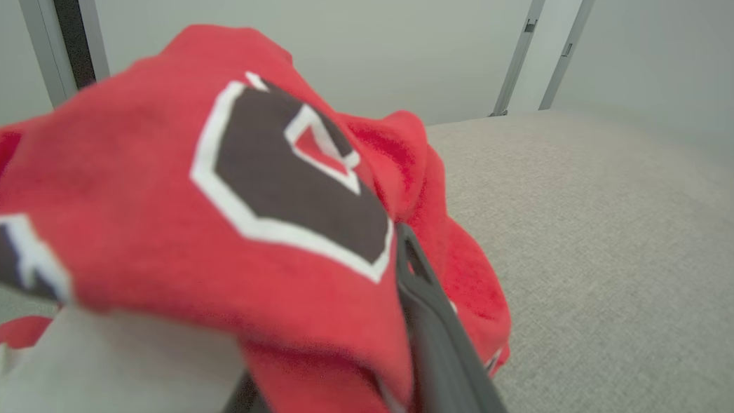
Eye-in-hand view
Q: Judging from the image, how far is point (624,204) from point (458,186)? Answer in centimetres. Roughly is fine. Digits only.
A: 18
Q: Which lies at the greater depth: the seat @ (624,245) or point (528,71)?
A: point (528,71)
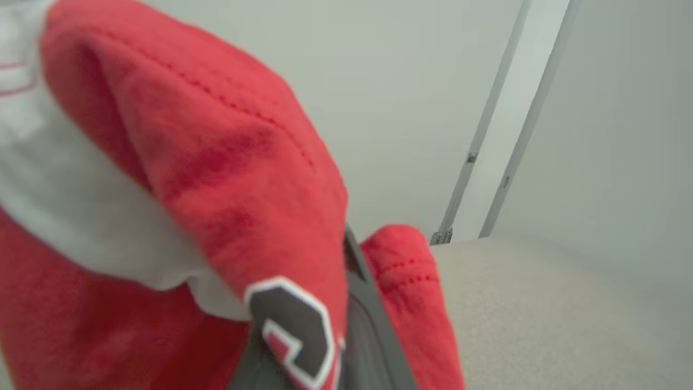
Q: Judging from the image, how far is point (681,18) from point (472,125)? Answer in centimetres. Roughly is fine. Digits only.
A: 49
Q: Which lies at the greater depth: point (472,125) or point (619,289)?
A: point (472,125)
